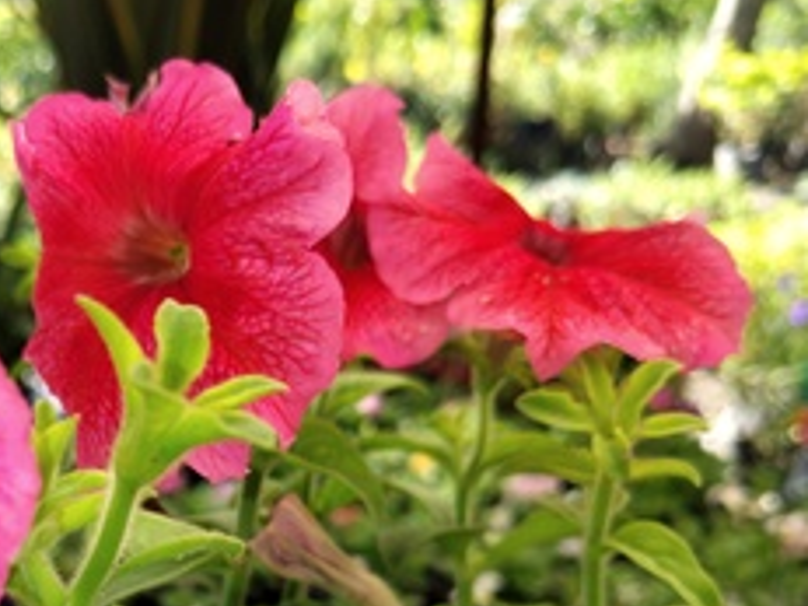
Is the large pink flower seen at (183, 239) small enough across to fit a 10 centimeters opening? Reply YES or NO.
YES
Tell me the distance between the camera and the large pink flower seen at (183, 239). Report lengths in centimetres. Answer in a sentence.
From the look of it, the large pink flower seen at (183, 239) is 59.0 centimeters from the camera.
